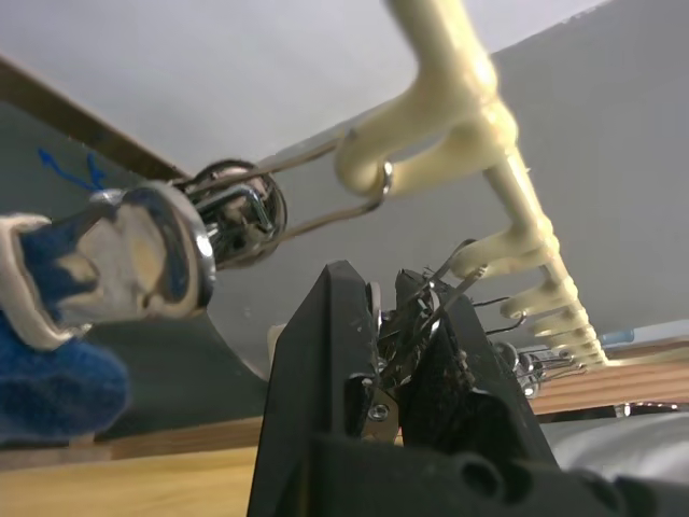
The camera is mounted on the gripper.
<question>Say which is nearer to the lens: the spot at pixel <28, 63> or the spot at pixel <475, 121>.</question>
<answer>The spot at pixel <475, 121>.</answer>
<question>What's the z-distance of the spot at pixel <410, 404> from the camera? Measure in cm. Spell it out.</question>
<answer>Eight centimetres.</answer>
<question>I'm checking: the spot at pixel <562, 473> further than 7.6 centimetres from the camera?</question>
<answer>Nope.</answer>
<question>closer to camera: the spot at pixel <468, 93> or the spot at pixel <437, 289>?</question>
<answer>The spot at pixel <437, 289>.</answer>
<question>What's the z-distance of the spot at pixel <463, 422> from the camera? Measure in cm. Spell it out.</question>
<answer>Seven centimetres.</answer>
<question>how far away is the spot at pixel <28, 63> from the spot at pixel <437, 289>
Measure in cm. Spell it out.</question>
<answer>Ninety-six centimetres.</answer>
